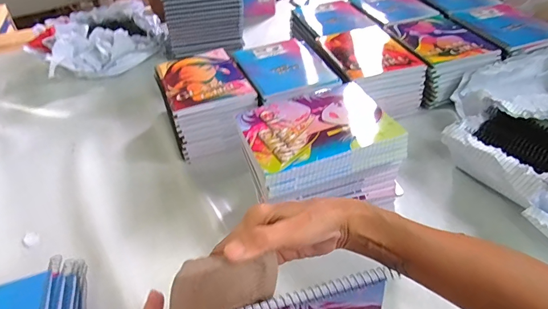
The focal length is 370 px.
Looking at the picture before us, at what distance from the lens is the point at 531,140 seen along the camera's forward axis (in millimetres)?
561

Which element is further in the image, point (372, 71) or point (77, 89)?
point (77, 89)

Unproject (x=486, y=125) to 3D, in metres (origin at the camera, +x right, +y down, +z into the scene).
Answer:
(0.354, -0.049, 0.611)

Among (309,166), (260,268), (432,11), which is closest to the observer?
(260,268)

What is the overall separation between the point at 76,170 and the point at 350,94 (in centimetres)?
52.7

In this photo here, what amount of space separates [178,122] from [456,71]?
21.40 inches

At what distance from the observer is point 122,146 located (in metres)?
0.75

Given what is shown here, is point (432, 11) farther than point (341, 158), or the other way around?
point (432, 11)

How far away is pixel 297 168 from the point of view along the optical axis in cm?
44.3

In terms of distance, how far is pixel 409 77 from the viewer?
0.72m

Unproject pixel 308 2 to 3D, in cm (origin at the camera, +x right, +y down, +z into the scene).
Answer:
(12.6, -55.4, 133.4)

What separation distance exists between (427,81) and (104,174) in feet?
2.16

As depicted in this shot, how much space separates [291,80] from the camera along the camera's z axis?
2.258ft

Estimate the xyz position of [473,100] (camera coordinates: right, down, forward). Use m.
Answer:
(0.371, -0.101, 0.682)

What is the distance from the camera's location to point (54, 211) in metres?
0.62

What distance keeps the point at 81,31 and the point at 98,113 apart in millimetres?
279

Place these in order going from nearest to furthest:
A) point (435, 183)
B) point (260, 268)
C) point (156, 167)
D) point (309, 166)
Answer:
point (260, 268)
point (309, 166)
point (435, 183)
point (156, 167)

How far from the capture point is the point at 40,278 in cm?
42.2

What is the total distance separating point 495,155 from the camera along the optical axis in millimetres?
526

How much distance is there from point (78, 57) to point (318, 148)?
0.76 m

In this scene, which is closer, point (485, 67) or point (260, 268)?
point (260, 268)

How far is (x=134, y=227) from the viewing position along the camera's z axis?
0.59 metres

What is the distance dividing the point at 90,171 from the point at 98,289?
0.874 ft
